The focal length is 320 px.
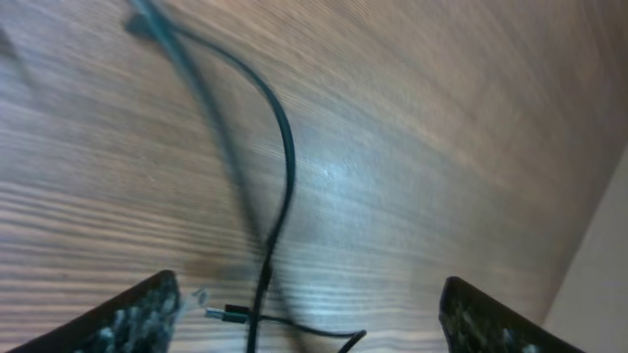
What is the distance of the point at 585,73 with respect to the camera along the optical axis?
48.1cm

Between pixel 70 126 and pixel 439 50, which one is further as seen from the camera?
pixel 439 50

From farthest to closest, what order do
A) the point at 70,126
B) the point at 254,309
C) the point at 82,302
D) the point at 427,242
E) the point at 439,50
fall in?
the point at 427,242 > the point at 439,50 > the point at 254,309 > the point at 82,302 > the point at 70,126

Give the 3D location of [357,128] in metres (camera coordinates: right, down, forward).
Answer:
(0.037, -0.042, 0.274)

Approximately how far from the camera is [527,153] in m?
0.451

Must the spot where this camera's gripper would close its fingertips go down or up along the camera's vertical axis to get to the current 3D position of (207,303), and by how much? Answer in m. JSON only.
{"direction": "down", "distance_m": 0.063}

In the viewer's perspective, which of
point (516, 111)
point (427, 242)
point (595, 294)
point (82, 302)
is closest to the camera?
point (82, 302)

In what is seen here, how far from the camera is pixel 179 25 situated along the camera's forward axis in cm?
18.3

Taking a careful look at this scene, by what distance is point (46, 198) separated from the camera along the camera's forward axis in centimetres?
17.2

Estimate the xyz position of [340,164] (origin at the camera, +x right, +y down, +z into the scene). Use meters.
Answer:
(0.023, -0.011, 0.275)

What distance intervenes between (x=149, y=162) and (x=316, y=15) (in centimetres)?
15.1

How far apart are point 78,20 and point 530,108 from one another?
19.05 inches

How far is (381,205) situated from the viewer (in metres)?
0.316

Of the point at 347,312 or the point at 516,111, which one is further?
the point at 516,111

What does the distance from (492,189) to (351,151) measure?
0.840 ft

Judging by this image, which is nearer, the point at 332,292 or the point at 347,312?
the point at 332,292

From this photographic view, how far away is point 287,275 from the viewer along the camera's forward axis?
0.910 feet

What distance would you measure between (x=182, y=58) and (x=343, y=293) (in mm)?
256

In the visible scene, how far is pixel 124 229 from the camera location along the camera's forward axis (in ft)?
0.649

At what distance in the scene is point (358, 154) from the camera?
283 millimetres

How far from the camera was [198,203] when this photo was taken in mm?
218

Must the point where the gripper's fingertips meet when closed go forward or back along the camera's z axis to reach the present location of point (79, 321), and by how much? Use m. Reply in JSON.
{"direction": "back", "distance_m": 0.034}

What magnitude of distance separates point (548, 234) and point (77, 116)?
70.4 cm

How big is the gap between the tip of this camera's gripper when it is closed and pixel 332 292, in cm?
23.3

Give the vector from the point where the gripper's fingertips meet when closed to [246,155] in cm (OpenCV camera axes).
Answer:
(-4.7, -4.9, 13.2)

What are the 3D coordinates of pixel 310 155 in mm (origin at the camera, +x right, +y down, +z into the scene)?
(-3, -18, 256)

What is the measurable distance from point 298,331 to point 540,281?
56.6cm
